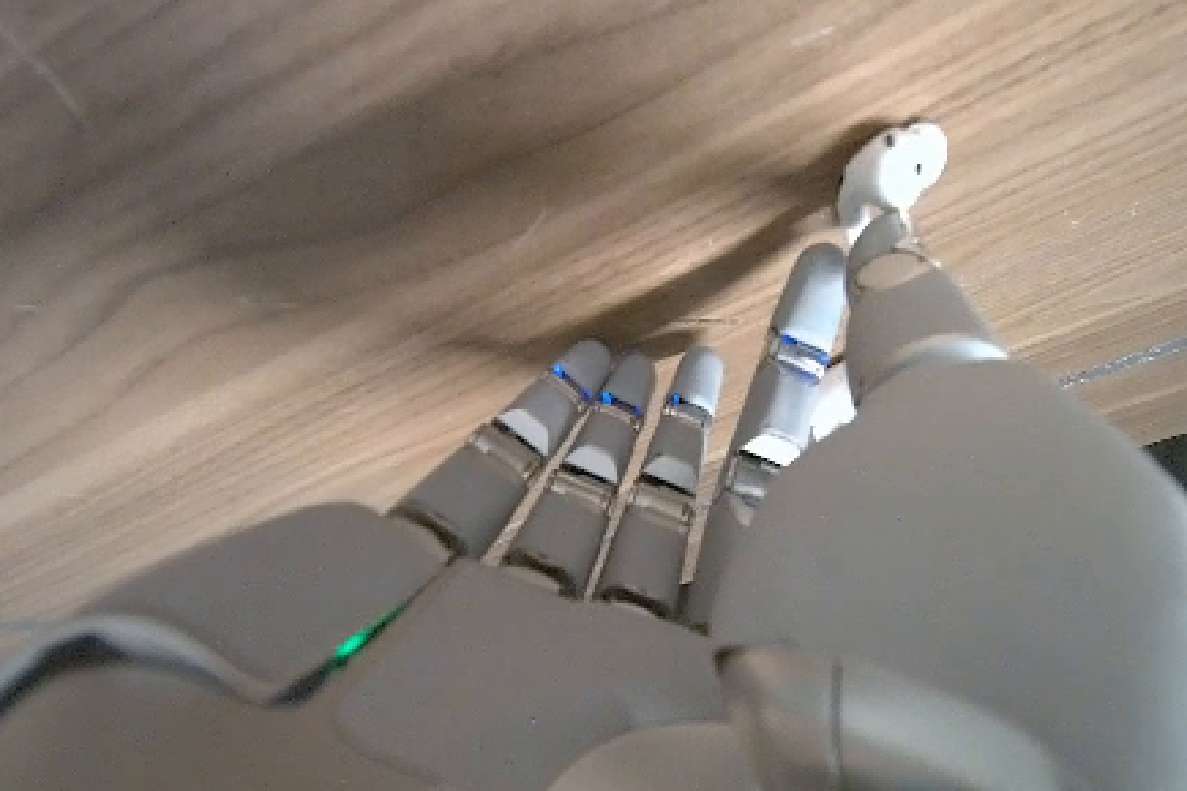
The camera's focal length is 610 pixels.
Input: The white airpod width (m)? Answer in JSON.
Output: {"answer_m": 0.016}
